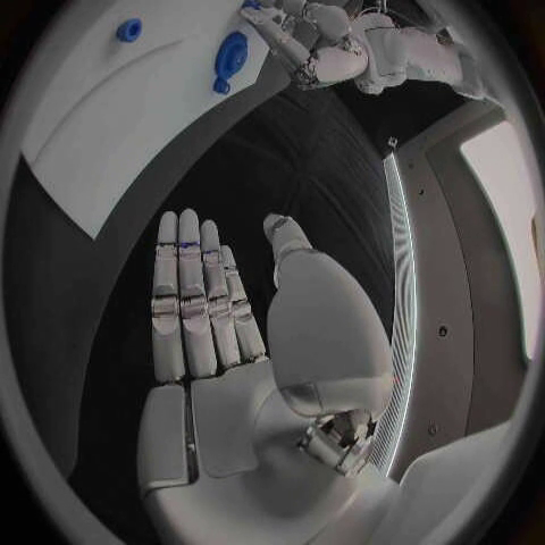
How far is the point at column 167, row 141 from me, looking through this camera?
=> I'd estimate 148mm.
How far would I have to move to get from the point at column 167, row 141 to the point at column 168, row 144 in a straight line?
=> Around 6mm, point to point.
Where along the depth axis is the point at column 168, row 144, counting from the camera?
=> Maybe 153mm.
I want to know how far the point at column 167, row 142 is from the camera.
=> Its depth is about 150mm.
